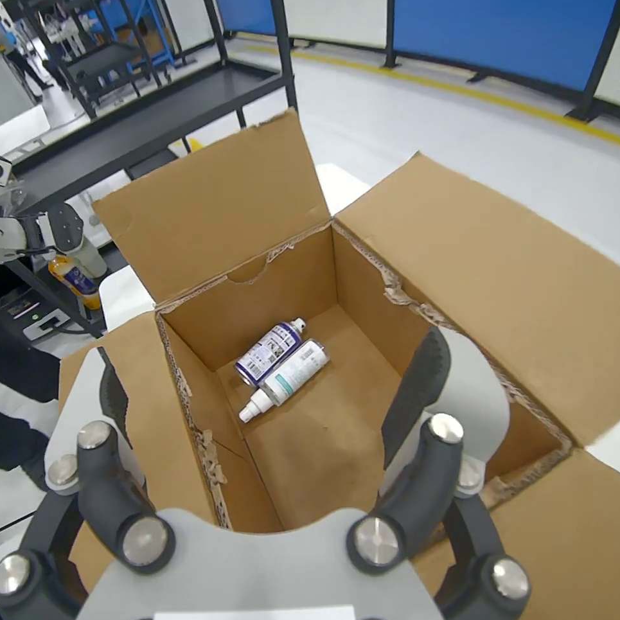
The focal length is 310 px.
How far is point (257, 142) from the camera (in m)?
0.319
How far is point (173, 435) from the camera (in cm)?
24.3
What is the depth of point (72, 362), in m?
0.315
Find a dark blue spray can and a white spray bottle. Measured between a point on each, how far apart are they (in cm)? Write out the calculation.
Dark blue spray can: at (269, 352), depth ≈ 40.6 cm
White spray bottle: at (286, 377), depth ≈ 38.6 cm
Difference in the image plane ≈ 3.6 cm
Depth difference = 40.6 − 38.6 = 2.0 cm
Straight-line distance = √(difference in the image plane² + depth difference²) = √(3.6² + 2.0²) = 4.1 cm
